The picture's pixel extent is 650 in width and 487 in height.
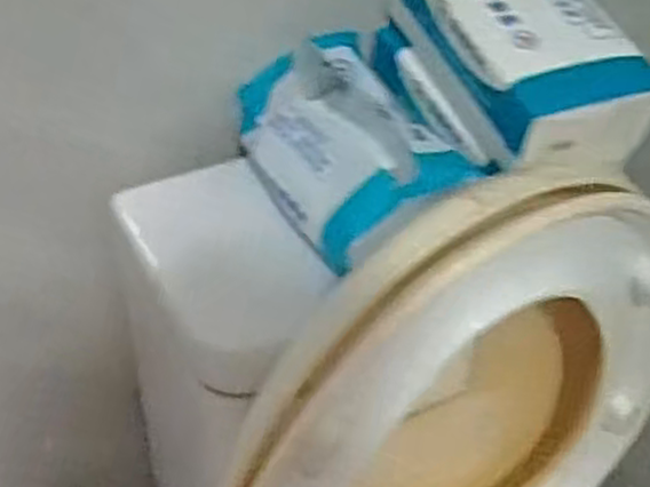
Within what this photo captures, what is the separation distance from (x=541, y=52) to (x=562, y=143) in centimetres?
5.1

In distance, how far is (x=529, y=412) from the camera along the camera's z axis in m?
0.68

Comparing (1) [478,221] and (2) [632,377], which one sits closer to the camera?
(1) [478,221]

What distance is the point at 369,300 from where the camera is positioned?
1.337ft

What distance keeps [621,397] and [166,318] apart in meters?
0.35

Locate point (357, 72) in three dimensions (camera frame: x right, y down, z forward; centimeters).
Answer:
(2.0, -10.2, 52.7)

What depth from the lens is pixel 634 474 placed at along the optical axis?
103.7cm

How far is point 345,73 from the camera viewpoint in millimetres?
522

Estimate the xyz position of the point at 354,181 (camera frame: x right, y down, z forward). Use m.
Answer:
(0.016, -0.034, 0.480)

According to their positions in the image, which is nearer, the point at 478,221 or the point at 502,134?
the point at 478,221

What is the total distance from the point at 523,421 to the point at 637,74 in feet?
1.02

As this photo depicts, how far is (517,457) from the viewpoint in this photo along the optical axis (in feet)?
2.36

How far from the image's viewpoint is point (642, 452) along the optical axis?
1.03 m

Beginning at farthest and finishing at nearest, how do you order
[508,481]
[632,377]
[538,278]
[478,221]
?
[508,481], [632,377], [538,278], [478,221]

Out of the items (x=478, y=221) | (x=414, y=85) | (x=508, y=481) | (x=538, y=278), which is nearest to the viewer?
(x=478, y=221)

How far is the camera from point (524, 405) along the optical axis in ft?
2.20

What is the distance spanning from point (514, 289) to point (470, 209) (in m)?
0.06

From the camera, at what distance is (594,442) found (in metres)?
0.68

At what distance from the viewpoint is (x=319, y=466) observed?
1.421 feet

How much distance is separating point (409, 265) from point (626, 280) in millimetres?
182

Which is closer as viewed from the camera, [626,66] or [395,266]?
[395,266]

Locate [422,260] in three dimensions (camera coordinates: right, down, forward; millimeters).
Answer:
(44, 7, 397)
